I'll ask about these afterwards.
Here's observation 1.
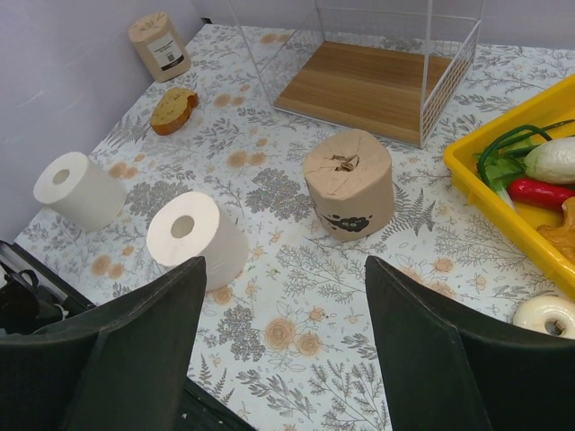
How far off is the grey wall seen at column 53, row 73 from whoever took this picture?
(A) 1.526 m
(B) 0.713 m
(B) 0.713 m
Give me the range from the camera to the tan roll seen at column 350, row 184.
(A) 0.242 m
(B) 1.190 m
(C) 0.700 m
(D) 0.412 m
(D) 0.412 m
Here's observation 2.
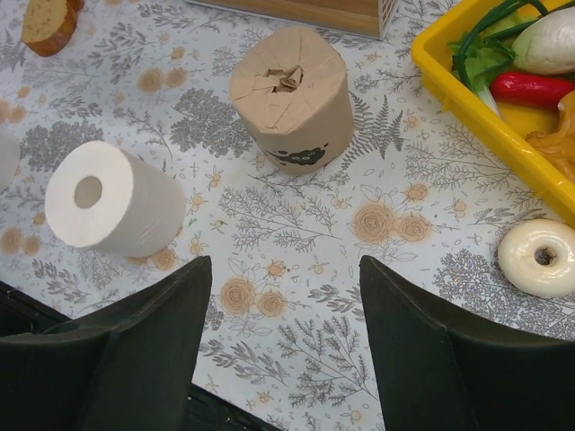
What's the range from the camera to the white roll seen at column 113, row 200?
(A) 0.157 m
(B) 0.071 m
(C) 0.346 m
(C) 0.346 m
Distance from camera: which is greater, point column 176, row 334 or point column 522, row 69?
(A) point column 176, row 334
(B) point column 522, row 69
(B) point column 522, row 69
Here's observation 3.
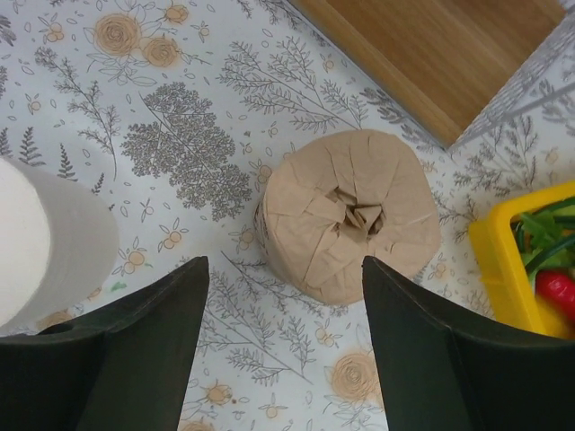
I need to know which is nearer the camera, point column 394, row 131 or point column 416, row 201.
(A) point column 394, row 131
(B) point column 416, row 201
(B) point column 416, row 201
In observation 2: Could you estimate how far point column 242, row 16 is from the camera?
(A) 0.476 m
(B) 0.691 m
(A) 0.476 m
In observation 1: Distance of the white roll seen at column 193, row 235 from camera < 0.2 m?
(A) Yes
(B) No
(B) No
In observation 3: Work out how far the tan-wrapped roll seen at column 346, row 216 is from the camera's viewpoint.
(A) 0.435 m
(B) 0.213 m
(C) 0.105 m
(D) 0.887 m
(B) 0.213 m
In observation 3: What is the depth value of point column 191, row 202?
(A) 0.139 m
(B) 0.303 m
(B) 0.303 m
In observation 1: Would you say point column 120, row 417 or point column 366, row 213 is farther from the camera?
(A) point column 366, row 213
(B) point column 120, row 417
(A) point column 366, row 213
